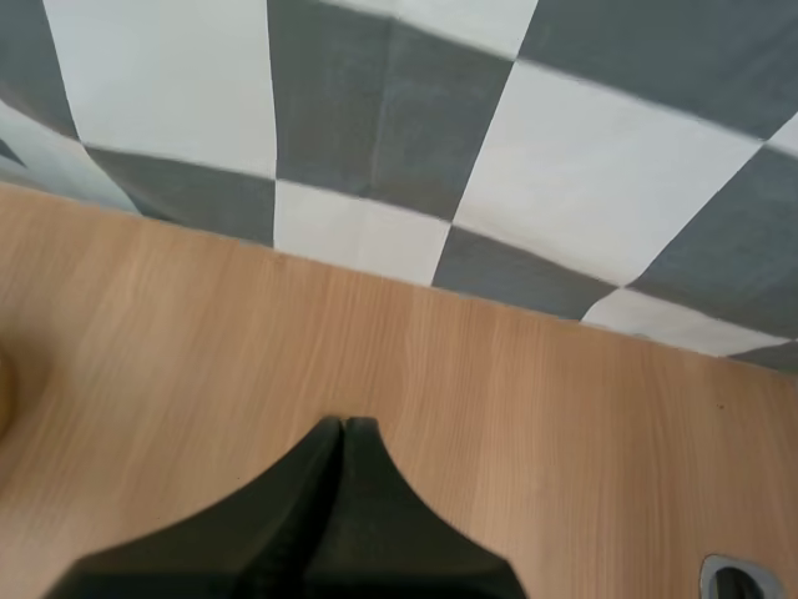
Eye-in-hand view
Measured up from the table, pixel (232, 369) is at 0 centimeters.
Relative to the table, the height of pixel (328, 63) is 19 centimeters.
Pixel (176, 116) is 11 centimeters above the table.
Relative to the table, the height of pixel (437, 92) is 19 centimeters.
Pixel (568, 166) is 17 centimeters above the table.
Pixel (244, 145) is 10 centimeters above the table.
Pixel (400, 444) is 0 centimeters above the table.
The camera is 42 centimeters above the table.
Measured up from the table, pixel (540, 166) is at 17 centimeters.
